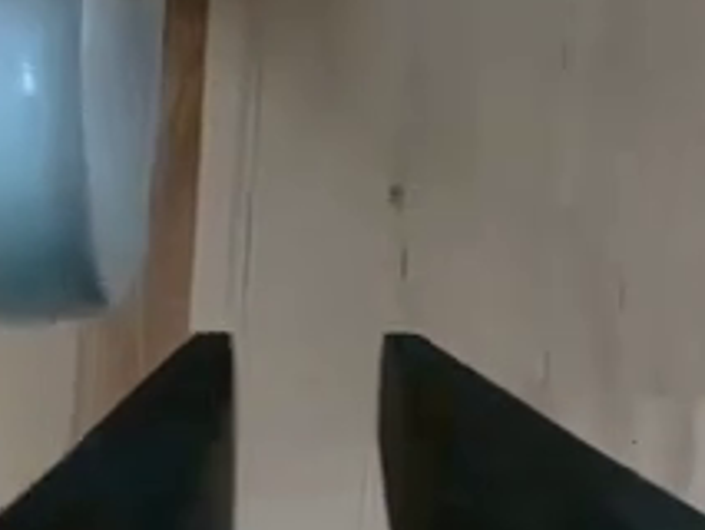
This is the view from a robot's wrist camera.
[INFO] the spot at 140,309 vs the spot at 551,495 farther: the spot at 140,309
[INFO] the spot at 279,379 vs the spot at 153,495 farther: the spot at 279,379
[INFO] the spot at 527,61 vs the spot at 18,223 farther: the spot at 527,61
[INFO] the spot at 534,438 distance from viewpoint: 8.3 cm
